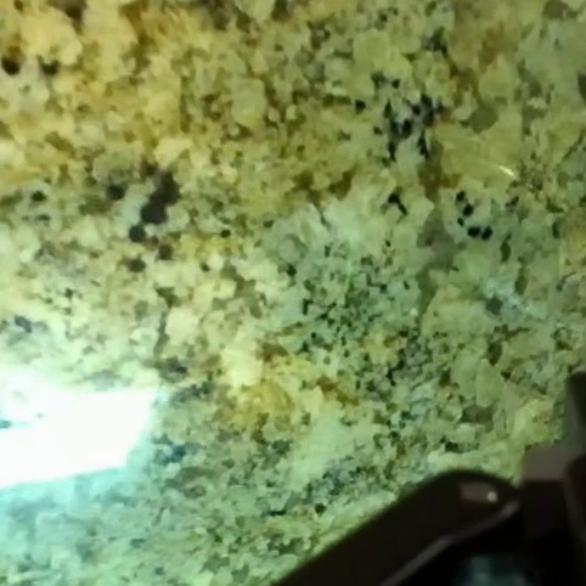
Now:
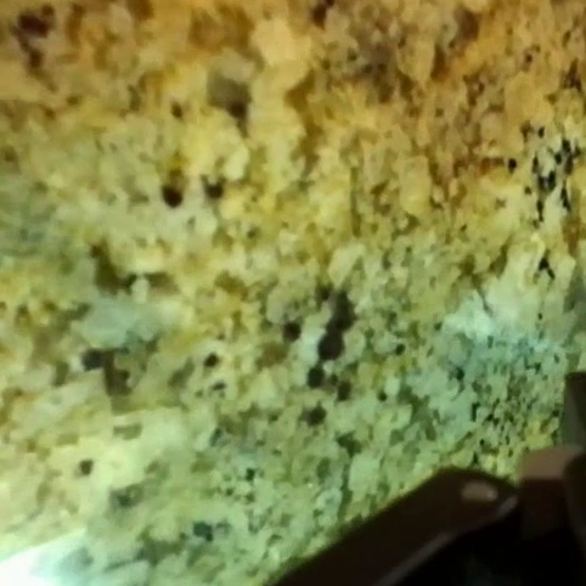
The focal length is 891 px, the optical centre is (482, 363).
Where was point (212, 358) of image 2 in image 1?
[38, 194]
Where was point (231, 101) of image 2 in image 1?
[68, 5]
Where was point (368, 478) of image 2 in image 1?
[187, 329]
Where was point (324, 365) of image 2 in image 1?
[145, 226]
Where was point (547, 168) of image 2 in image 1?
[402, 116]
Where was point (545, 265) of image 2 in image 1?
[395, 200]
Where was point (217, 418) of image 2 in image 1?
[40, 241]
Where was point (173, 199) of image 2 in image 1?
[11, 69]
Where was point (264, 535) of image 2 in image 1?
[79, 344]
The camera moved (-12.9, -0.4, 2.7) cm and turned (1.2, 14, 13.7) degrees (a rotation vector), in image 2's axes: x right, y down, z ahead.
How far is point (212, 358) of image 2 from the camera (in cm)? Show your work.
Match in image 1: (38, 194)
Lens distortion: small
Without the rotation = (38, 194) rotated by (-1.2, -14, -13.7) degrees = (-308, 343)
Disparity in x = -308 - 212 = -520 px
Pixels from centre = -308 - 482 = -790 px
Depth = (focal length * move right - pixels from centre * move ahead) / disparity = (891 * (-12.9) - (-790) * 2.7) / (-520) = (-11493.9 - (-2133)) / (-520) = -9360.9 / (-520) = 18.0 cm
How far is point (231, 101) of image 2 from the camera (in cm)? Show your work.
Match in image 1: (68, 5)
Lens distortion: small
Without the rotation = (68, 5) rotated by (-1.2, -14, -13.7) degrees = (-321, 120)
Disparity in x = -321 - 231 = -552 px
Pixels from centre = -321 - 482 = -803 px
Depth = (focal length * move right - pixels from centre * move ahead) / disparity = (891 * (-12.9) - (-803) * 2.7) / (-552) = (-11493.9 - (-2168.1)) / (-552) = -9325.8 / (-552) = 16.9 cm
